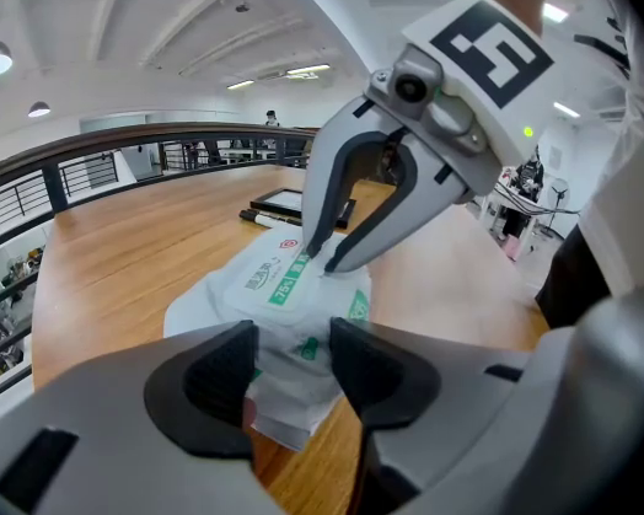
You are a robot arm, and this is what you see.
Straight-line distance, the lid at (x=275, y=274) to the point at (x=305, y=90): 6.476 m.
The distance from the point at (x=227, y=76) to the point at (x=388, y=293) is 7.132 m.
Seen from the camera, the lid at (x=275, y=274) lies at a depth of 0.125 m.
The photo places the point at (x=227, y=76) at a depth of 3.621 m.
